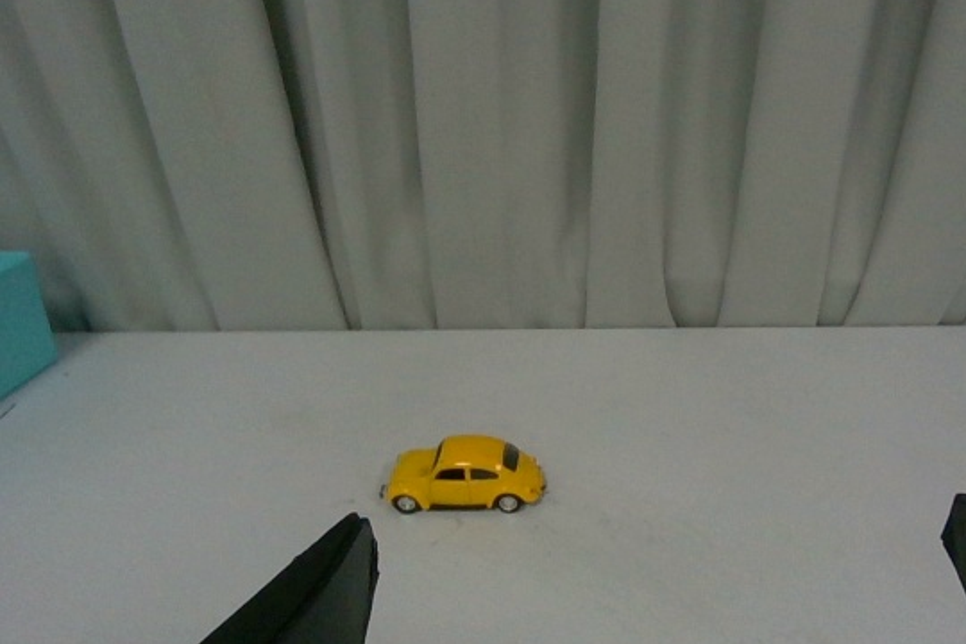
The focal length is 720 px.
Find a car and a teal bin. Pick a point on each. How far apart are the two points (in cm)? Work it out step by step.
Car: at (474, 471), depth ~ 44.0 cm
Teal bin: at (25, 333), depth ~ 60.9 cm
Offset across the image ~ 42.2 cm
Depth offset = 60.9 - 44.0 = 16.9 cm
Distance = sqrt(offset across the image**2 + depth offset**2) = sqrt(42.2**2 + 16.9**2) = 45.5 cm
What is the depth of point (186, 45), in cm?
51.4
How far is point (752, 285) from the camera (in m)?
0.63
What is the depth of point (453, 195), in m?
0.58
